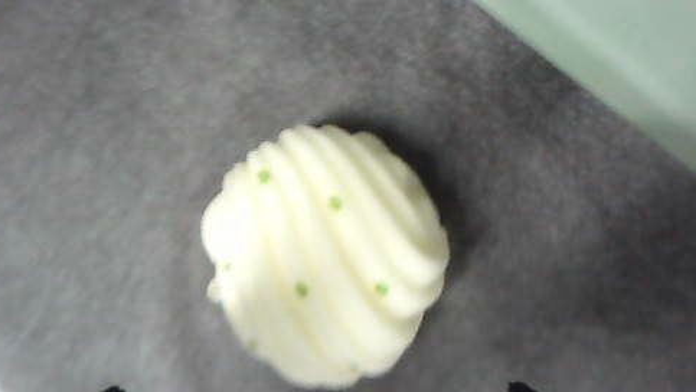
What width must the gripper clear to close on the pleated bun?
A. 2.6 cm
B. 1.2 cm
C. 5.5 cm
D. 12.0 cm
C. 5.5 cm
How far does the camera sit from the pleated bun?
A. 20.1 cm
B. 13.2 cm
B. 13.2 cm
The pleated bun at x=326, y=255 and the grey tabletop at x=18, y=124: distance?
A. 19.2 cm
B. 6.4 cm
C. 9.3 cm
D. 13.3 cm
C. 9.3 cm
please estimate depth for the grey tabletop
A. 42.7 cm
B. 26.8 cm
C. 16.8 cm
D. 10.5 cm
C. 16.8 cm
